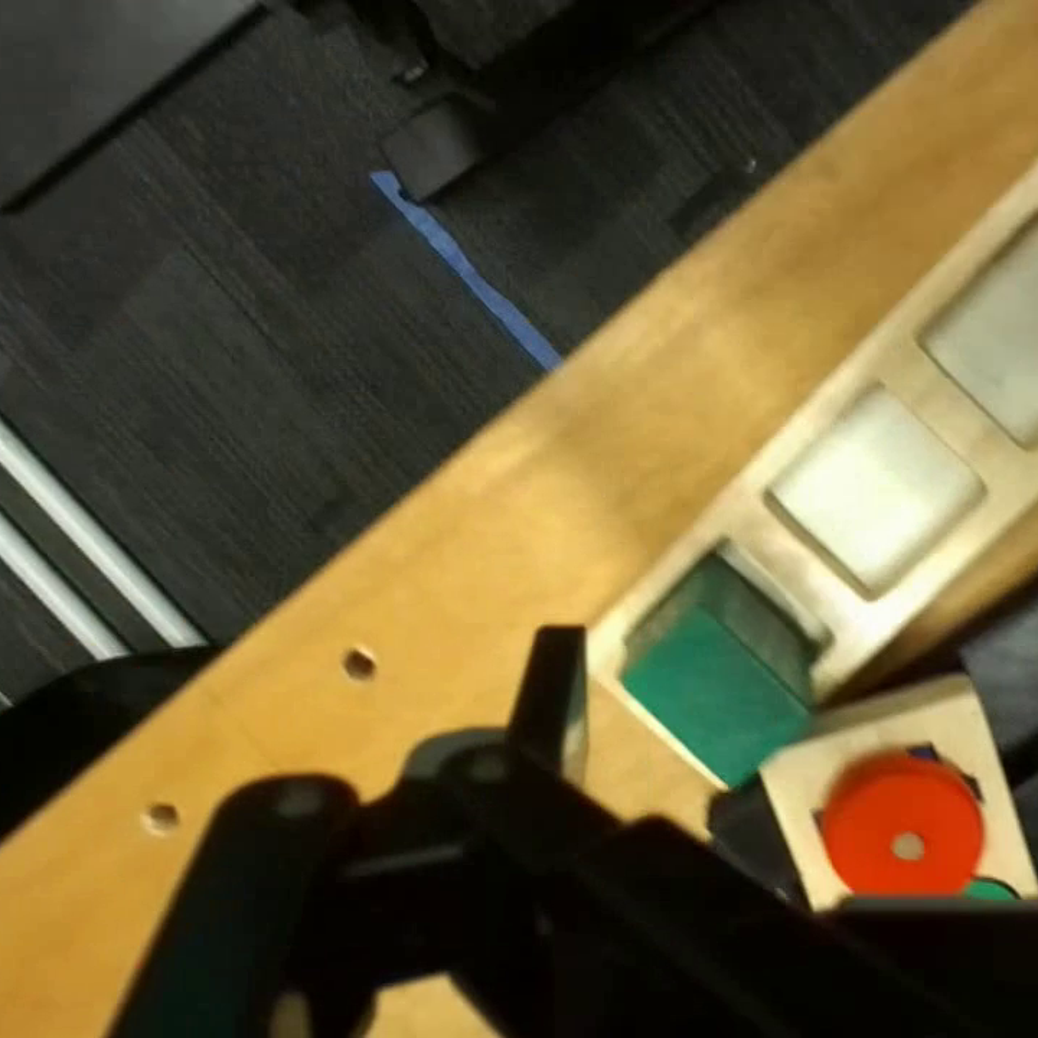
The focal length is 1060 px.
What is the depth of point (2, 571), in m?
1.30
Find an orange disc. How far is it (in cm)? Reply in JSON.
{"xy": [904, 816], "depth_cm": 24.1}
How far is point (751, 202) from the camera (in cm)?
25.1
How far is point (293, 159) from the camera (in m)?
1.15
